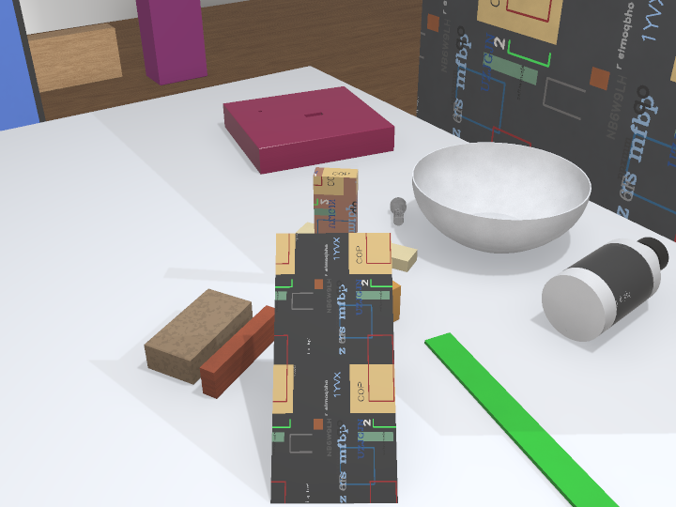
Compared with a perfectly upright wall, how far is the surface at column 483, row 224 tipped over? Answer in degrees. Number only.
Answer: 6
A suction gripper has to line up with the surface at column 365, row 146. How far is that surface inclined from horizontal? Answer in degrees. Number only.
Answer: 90
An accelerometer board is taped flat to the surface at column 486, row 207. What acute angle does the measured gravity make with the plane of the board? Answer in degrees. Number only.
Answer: 59
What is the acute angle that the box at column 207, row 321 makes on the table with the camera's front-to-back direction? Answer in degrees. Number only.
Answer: 27
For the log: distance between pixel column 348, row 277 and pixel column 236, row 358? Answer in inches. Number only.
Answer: 4.1
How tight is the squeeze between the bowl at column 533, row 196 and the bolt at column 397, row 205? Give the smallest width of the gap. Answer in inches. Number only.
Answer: 0.9
